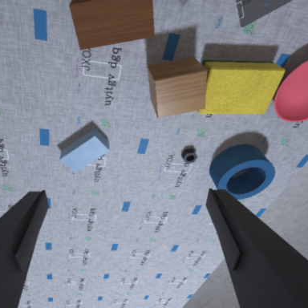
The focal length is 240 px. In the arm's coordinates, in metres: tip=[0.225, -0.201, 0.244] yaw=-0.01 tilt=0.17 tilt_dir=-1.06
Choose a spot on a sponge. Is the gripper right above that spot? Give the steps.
Sponge: at (240, 86)
Spot straight below the gripper: (107, 40)
Gap right in the image ≈ 0.192 m
Gap up in the image ≈ -0.075 m
Image right, in the arm's axes = (cos(yaw), sin(yaw)) = (cos(-0.01), sin(-0.01)) = (1.000, -0.010)
Image up, in the arm's axes = (-sin(yaw), cos(yaw)) = (0.010, 1.000)
Move = gap right × image right + gap up × image up = 0.192 × (1.000, -0.010) + (-0.075) × (0.010, 1.000) = (0.191, -0.077) m
Goal = tip + move = (0.225, -0.201) + (0.191, -0.077) = (0.416, -0.278) m
Distance to move = √(0.191² + (-0.077)²) = 0.206 m
Lined up (within 0.02 m)? 0.206 ≥ 0.02, so no
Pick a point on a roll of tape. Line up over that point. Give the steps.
Roll of tape: at (240, 161)
Spot straight below the gripper: (107, 40)
Gap right in the image ≈ 0.230 m
Gap up in the image ≈ -0.219 m
Image right, in the arm's axes = (cos(yaw), sin(yaw)) = (cos(-0.01), sin(-0.01)) = (1.000, -0.010)
Image up, in the arm's axes = (-sin(yaw), cos(yaw)) = (0.010, 1.000)
Move = gap right × image right + gap up × image up = 0.230 × (1.000, -0.010) + (-0.219) × (0.010, 1.000) = (0.228, -0.221) m
Goal = tip + move = (0.225, -0.201) + (0.228, -0.221) = (0.453, -0.422) m
Distance to move = √(0.228² + (-0.221)²) = 0.318 m
Lined up before the move (within 0.02 m)? 0.318 ≥ 0.02, so no
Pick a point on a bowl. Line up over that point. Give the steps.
Bowl: at (304, 91)
Spot straight below the gripper: (107, 40)
Gap right in the image ≈ 0.326 m
Gap up in the image ≈ -0.106 m
Image right, in the arm's axes = (cos(yaw), sin(yaw)) = (cos(-0.01), sin(-0.01)) = (1.000, -0.010)
Image up, in the arm's axes = (-sin(yaw), cos(yaw)) = (0.010, 1.000)
Move = gap right × image right + gap up × image up = 0.326 × (1.000, -0.010) + (-0.106) × (0.010, 1.000) = (0.325, -0.109) m
Goal = tip + move = (0.225, -0.201) + (0.325, -0.109) = (0.550, -0.310) m
Distance to move = √(0.325² + (-0.109)²) = 0.343 m
Lined up before the move (within 0.02 m)? 0.343 ≥ 0.02, so no
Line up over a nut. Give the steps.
Nut: at (190, 158)
Spot straight below the gripper: (107, 40)
Gap right in the image ≈ 0.151 m
Gap up in the image ≈ -0.235 m
Image right, in the arm's axes = (cos(yaw), sin(yaw)) = (cos(-0.01), sin(-0.01)) = (1.000, -0.010)
Image up, in the arm's axes = (-sin(yaw), cos(yaw)) = (0.010, 1.000)
Move = gap right × image right + gap up × image up = 0.151 × (1.000, -0.010) + (-0.235) × (0.010, 1.000) = (0.149, -0.237) m
Goal = tip + move = (0.225, -0.201) + (0.149, -0.237) = (0.374, -0.438) m
Distance to move = √(0.149² + (-0.237)²) = 0.280 m
Lined up before the move (within 0.02 m)? 0.280 ≥ 0.02, so no
